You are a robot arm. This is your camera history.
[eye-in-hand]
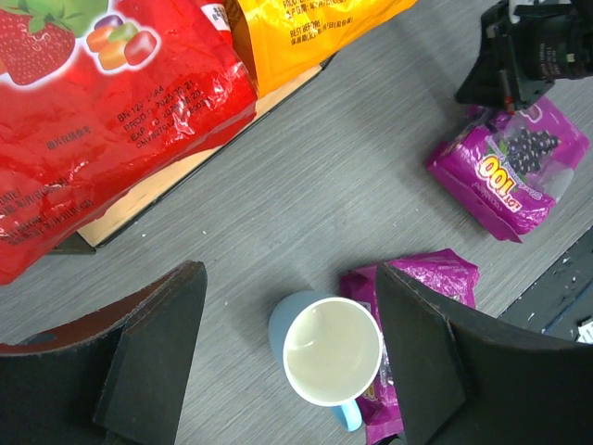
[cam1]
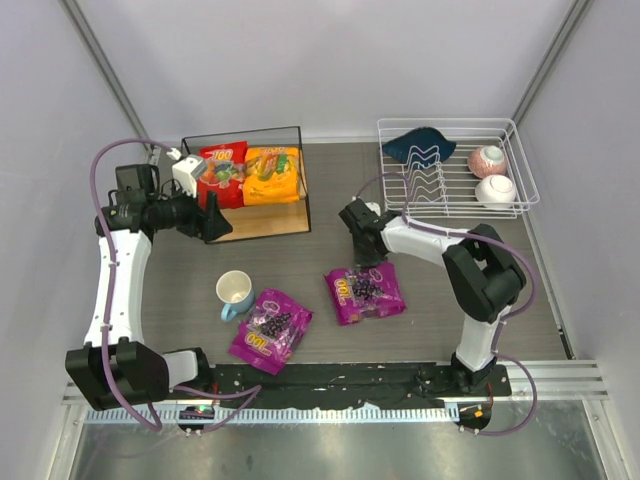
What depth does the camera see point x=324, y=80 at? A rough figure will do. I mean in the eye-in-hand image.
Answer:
40 cm
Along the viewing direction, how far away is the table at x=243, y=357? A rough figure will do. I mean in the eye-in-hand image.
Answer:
36 cm
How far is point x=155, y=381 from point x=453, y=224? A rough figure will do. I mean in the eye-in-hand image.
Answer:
41 cm
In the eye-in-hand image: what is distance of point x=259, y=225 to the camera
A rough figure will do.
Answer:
37 cm
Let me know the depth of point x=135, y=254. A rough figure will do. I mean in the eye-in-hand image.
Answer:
34 cm
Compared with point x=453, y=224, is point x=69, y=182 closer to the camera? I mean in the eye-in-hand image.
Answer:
yes
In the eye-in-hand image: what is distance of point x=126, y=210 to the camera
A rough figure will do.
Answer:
33 cm
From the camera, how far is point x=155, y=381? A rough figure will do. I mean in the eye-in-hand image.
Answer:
10 cm
